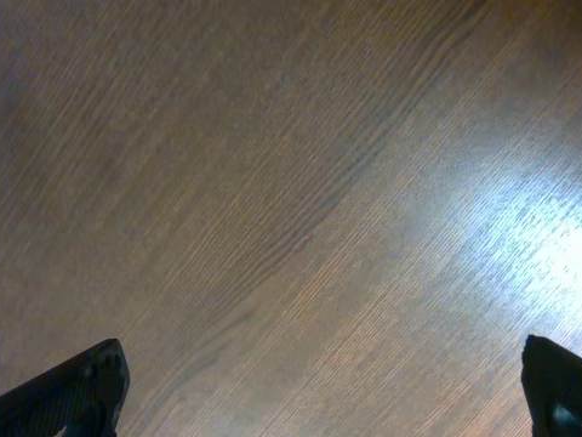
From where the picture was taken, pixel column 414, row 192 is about 29.2cm away.
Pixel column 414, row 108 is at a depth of 28.0cm.
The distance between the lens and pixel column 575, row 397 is 7.2cm.
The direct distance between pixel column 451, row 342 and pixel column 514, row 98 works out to 19.7cm.
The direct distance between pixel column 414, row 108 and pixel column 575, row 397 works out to 24.0cm.
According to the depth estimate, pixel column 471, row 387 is 32.5cm from the camera.
